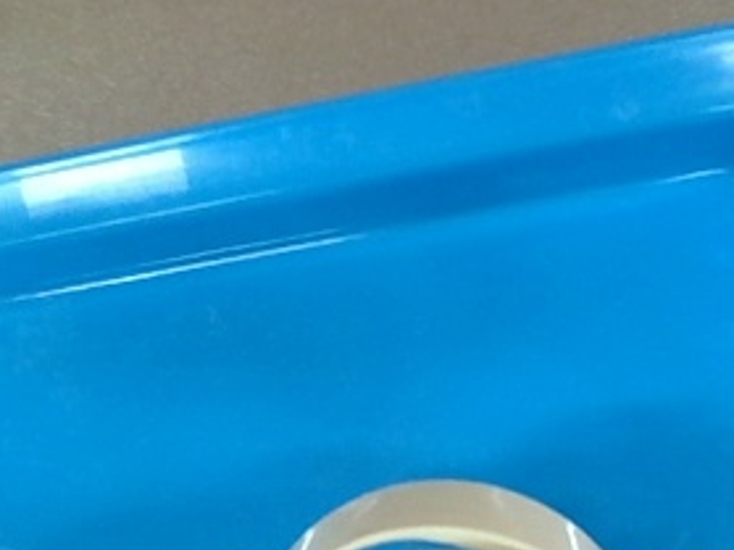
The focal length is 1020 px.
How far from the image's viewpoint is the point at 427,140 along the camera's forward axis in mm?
164

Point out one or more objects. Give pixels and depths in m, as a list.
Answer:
- tray [451, 164]: 0.165 m

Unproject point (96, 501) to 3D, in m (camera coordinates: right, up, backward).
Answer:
(-0.054, -0.046, -0.219)

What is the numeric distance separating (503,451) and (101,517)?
84 mm

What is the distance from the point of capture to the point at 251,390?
0.685 feet

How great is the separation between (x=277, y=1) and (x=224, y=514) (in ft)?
0.338

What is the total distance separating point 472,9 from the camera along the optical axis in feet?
0.629

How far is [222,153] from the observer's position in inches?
6.71

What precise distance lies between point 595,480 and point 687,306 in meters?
0.039

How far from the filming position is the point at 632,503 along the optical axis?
0.641ft

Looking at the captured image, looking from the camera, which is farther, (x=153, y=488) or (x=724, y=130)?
(x=153, y=488)

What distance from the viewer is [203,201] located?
0.173m

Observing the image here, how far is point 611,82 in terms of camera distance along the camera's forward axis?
15.7 centimetres

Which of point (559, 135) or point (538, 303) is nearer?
point (559, 135)

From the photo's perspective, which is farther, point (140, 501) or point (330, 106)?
point (140, 501)

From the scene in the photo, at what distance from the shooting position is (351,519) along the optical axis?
0.147m

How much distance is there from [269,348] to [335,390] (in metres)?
0.015

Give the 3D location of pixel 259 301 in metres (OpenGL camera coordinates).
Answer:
(-0.021, -0.005, -0.205)
